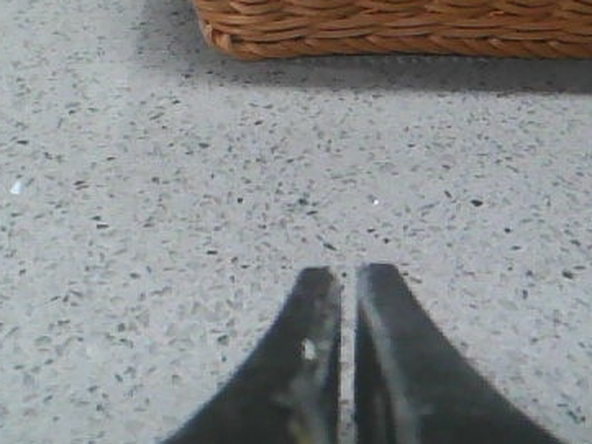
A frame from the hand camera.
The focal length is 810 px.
[INFO] viewer distance to the spot at pixel (36, 184): 203 millimeters.
[INFO] the spot at pixel (333, 343) depth from viewpoint: 90 millimeters.
[INFO] est. distance the spot at pixel (159, 277) to the spot at pixel (333, 343): 98 millimeters.
[INFO] estimated depth of the spot at pixel (99, 359): 165 millimeters.
[INFO] depth at the spot at pixel (17, 423): 154 millimeters.
[INFO] est. distance the spot at pixel (317, 264) to the spot at pixel (499, 423): 114 millimeters.
[INFO] depth margin the spot at pixel (317, 264) over the spot at pixel (499, 423): 113 millimeters.
